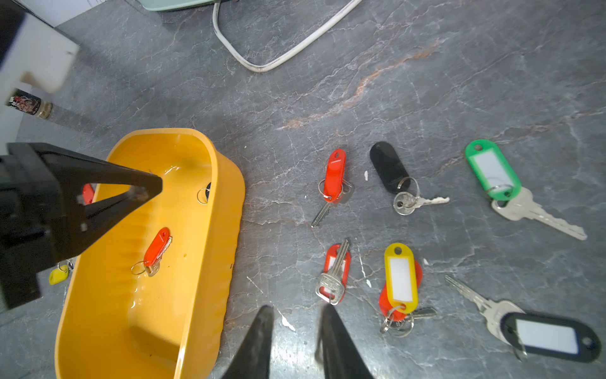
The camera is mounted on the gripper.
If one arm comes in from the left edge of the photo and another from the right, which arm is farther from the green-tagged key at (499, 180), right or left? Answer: left
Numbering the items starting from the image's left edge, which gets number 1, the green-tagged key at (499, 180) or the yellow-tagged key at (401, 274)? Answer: the yellow-tagged key
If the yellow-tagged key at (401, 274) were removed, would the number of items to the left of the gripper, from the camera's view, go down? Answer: no
